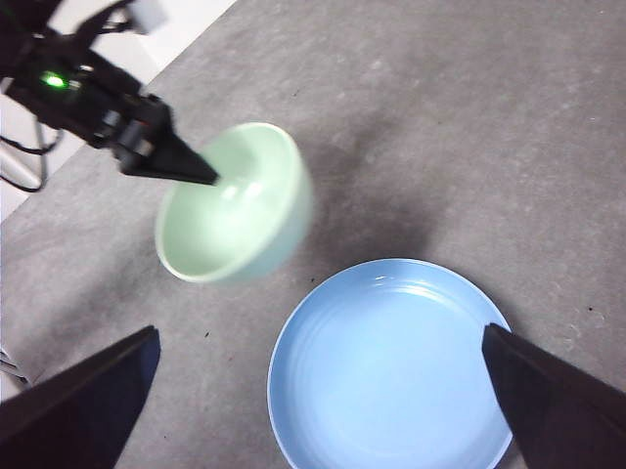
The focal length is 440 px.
Estimate the true distance between the spot at (335,227) and the spot at (503,441).
Answer: 255 millimeters
please estimate depth for the spot at (232,346)
Answer: 432 millimeters
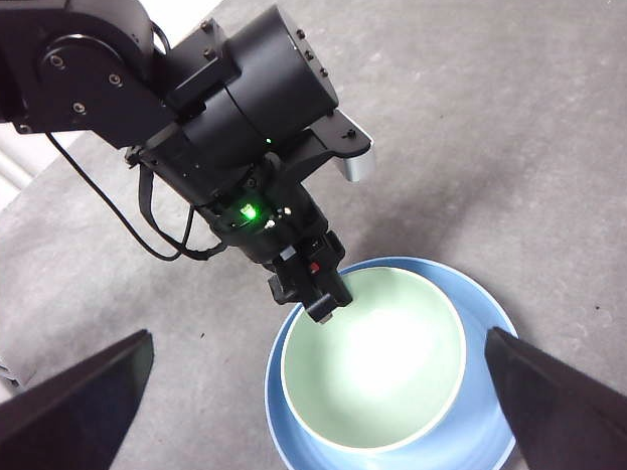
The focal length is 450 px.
Estimate the true distance between the spot at (478,75) and the spot at (507,382).
Answer: 494 millimeters
please estimate depth for the spot at (478,75)
Answer: 526 millimeters
